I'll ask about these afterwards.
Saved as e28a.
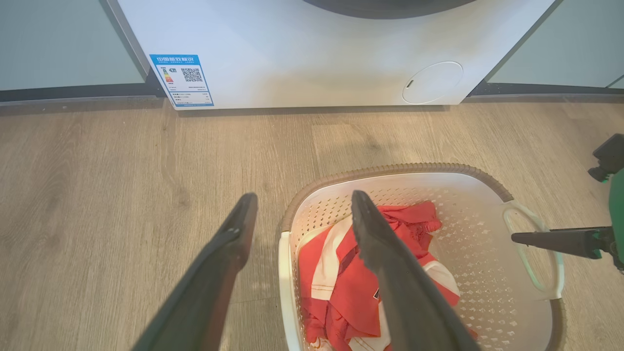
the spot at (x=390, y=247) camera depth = 0.069m
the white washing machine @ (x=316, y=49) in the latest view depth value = 0.350m
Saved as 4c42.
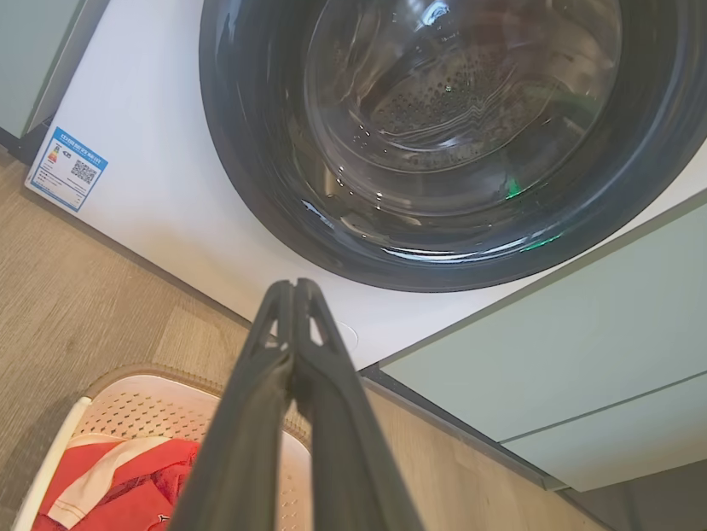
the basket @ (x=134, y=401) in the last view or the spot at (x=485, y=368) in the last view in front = the basket @ (x=134, y=401) in the last view
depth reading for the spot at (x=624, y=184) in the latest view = 0.457m
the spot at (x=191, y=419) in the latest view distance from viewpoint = 0.450m
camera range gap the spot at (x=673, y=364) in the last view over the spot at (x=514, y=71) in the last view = 0.363m
